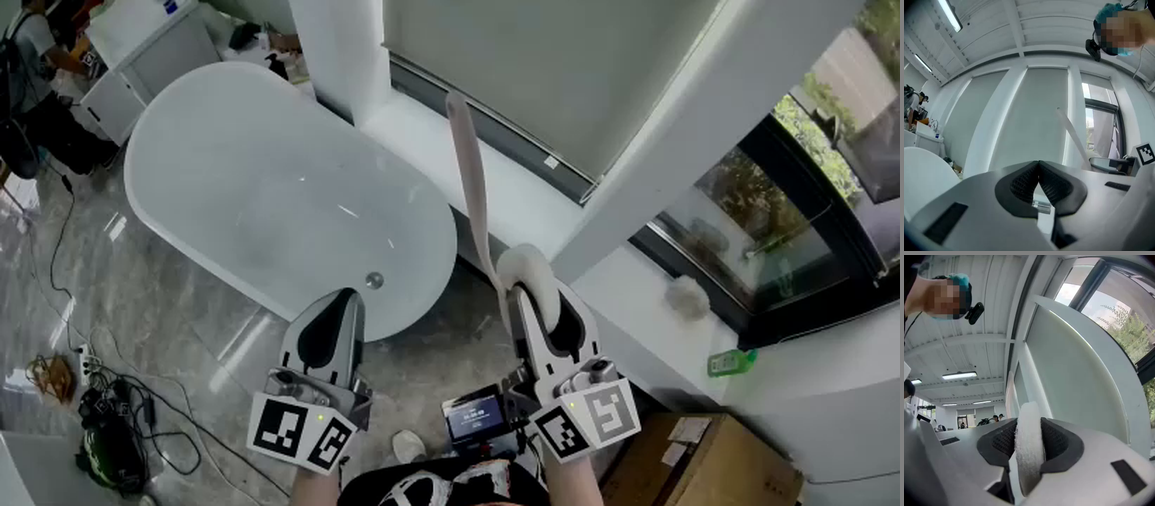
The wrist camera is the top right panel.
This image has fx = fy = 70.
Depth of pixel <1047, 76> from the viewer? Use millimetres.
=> It's 1173 mm away.
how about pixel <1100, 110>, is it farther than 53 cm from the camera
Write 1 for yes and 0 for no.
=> 1
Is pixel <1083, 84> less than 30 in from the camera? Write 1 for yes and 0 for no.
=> 0
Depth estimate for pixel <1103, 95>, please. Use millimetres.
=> 947 mm or so.
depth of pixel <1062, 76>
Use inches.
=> It's roughly 44 in from the lens.
